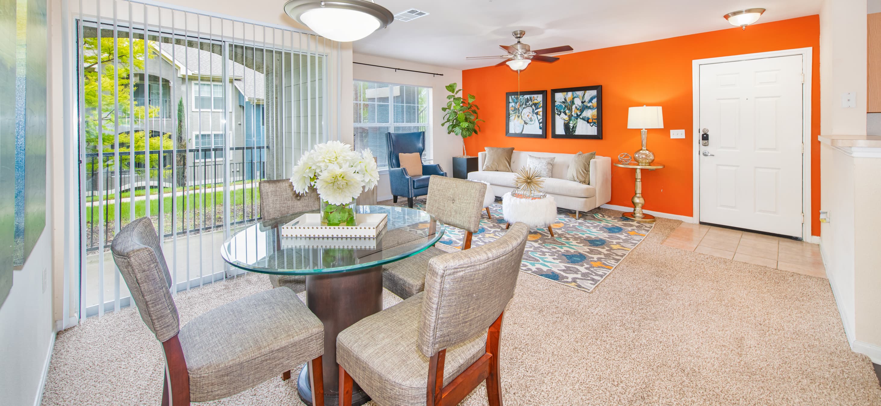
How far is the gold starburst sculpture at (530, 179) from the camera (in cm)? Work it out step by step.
Endpoints: (513, 180), (544, 180)
True span: about 33.6 cm
Span in the image = 544 - 513 = 31 px
Focal length: about 420 px
Distance from the camera = focal length * true span / span in the image = 420 * 33.6 / 31 = 455.2 cm
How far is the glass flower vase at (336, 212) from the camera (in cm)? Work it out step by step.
Endpoints: (320, 212), (355, 212)
True span: about 16.0 cm
Span in the image = 355 - 320 = 35 px
Distance from the camera = focal length * true span / span in the image = 420 * 16.0 / 35 = 192.0 cm
